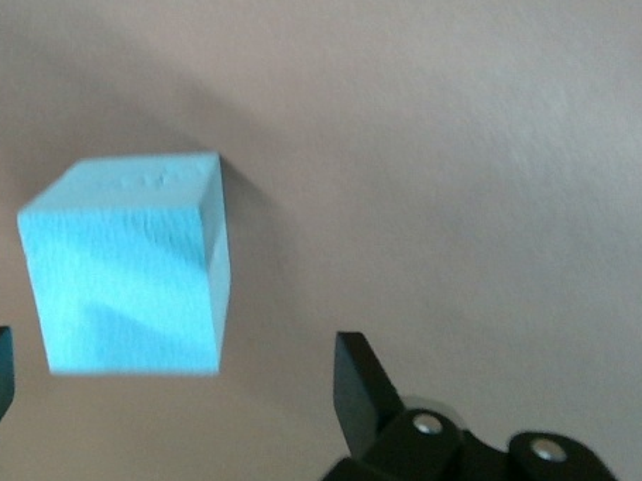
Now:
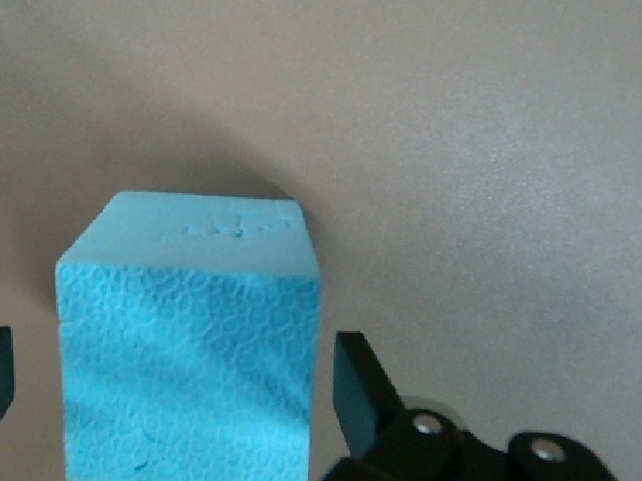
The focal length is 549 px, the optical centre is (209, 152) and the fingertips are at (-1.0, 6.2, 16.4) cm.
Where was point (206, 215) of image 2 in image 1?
[140, 171]
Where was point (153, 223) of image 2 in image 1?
[97, 180]
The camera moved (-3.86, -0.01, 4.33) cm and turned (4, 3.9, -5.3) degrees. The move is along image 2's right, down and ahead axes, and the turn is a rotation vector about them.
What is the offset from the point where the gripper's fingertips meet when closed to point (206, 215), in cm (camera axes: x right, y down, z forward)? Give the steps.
Match in image 1: (140, 171)
Lens distortion: small
Without the rotation = (140, 171) rotated by (-4, -3.9, 5.3) degrees = (98, 202)
Disparity in x = 98 − 206 = -108 px
Pixels from centre = 98 − 209 = -111 px
Depth = (focal length × move right − pixels from centre × move ahead) ÷ disparity = (549 × (-3.86) − (-111) × 4.33) ÷ (-108) = (-2119.14 − (-480.63)) ÷ (-108) = -1638.51 ÷ (-108) = 15.2 cm
Right of the camera = (x − centre x) × depth ÷ focal length = (206 − 209) × 15.2 ÷ 549 = -0.1 cm
Down from the camera = (y − centre y) × depth ÷ focal length = (215 − 152) × 15.2 ÷ 549 = 1.7 cm
From the fingertips = (right, down, depth) − fingertips = (-0.1, 1.7, 15.2) − (-1.0, 6.2, 16.4) = (0.9, -4.5, -1.2) cm
Is that point where the fingertips would close? no
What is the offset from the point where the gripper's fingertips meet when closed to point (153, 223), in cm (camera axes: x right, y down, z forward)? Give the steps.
Match in image 1: (97, 180)
Lens distortion: small
Without the rotation = (97, 180) rotated by (-4, -3.9, 5.3) degrees = (53, 207)
Disparity in x = 53 − 153 = -100 px
Pixels from centre = 53 − 209 = -156 px
Depth = (focal length × move right − pixels from centre × move ahead) ÷ disparity = (549 × (-3.86) − (-156) × 4.33) ÷ (-100) = (-2119.14 − (-675.48)) ÷ (-100) = -1443.66 ÷ (-100) = 14.4 cm
Right of the camera = (x − centre x) × depth ÷ focal length = (153 − 209) × 14.4 ÷ 549 = -1.5 cm
Down from the camera = (y − centre y) × depth ÷ focal length = (223 − 152) × 14.4 ÷ 549 = 1.9 cm
From the fingertips = (right, down, depth) − fingertips = (-1.5, 1.9, 14.4) − (-1.0, 6.2, 16.4) = (-0.5, -4.3, -2.0) cm
Is that point where the fingertips would close? no
